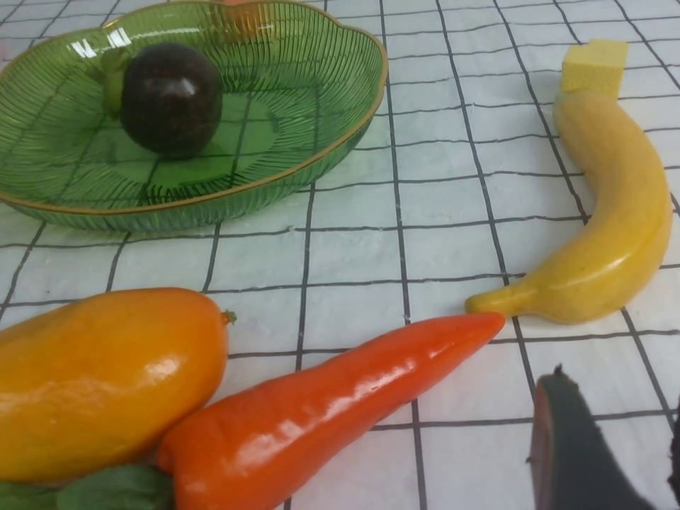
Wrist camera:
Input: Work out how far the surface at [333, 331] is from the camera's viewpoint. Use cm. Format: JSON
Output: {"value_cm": 29.3}
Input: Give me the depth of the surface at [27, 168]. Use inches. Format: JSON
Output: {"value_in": 15.5}
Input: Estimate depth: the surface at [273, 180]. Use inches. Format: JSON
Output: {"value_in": 12.6}
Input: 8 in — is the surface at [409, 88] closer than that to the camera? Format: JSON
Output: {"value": false}
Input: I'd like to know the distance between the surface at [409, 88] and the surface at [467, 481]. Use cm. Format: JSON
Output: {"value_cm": 29.4}
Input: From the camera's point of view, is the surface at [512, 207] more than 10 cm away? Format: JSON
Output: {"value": true}
